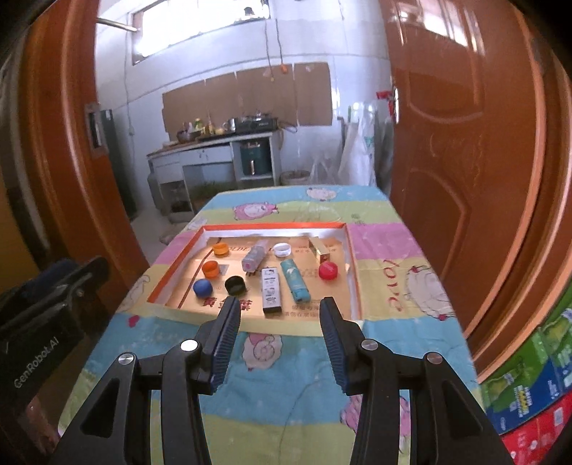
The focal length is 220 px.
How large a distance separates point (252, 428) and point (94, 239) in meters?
0.359

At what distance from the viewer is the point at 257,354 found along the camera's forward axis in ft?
0.757

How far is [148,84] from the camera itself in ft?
5.868

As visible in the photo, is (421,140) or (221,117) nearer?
(421,140)

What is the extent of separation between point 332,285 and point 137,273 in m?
0.366

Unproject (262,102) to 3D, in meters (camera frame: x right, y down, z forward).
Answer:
(-0.225, -1.271, 1.901)

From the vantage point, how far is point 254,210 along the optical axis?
576 millimetres

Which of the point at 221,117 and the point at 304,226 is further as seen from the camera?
the point at 221,117

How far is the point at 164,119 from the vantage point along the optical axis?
2017 millimetres

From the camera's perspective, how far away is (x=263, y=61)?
5.517ft

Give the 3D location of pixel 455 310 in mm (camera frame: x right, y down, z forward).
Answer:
(540, 236, 519)

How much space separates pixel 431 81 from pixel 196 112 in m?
2.188

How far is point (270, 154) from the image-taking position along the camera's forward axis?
5.881ft

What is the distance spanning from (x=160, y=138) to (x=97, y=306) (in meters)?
2.506

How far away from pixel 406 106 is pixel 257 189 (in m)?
0.746

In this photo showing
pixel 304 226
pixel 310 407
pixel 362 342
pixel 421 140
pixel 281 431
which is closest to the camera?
pixel 362 342

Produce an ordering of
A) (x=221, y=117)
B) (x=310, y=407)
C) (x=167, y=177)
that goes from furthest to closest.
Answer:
(x=221, y=117) → (x=167, y=177) → (x=310, y=407)

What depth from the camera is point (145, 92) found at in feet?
6.041

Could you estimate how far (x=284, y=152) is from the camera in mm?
2076

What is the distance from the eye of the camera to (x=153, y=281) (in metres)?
0.350

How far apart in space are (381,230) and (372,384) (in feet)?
1.414

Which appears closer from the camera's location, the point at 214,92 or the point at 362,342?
the point at 362,342

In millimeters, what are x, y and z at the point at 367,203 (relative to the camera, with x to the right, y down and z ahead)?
(218, -78, 564)
